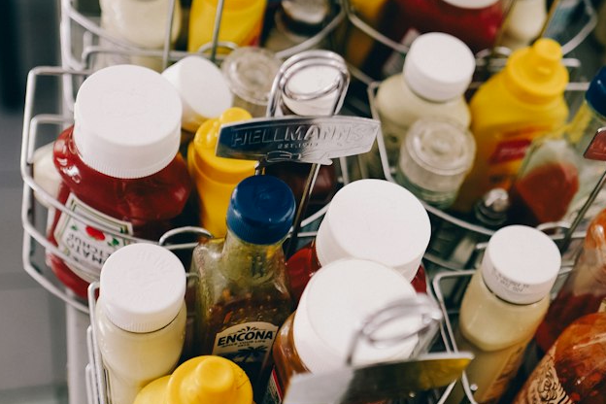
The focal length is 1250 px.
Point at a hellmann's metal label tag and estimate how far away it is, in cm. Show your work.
Position in the image: (374, 382)
Opposite edges: (284, 399), (469, 362)
Size in pixels = sqrt((469 - 284)^2 + (399 - 362)^2) = 189 px
Real size ≈ 8.0 cm
Distance = focal length * real size / size in pixels = 1250 * 8.0 / 189 = 52.9 cm
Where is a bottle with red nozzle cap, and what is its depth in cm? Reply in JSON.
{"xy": [603, 383], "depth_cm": 65.2}
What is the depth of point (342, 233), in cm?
60.6
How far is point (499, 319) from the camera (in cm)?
68.2
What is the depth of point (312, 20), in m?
0.833
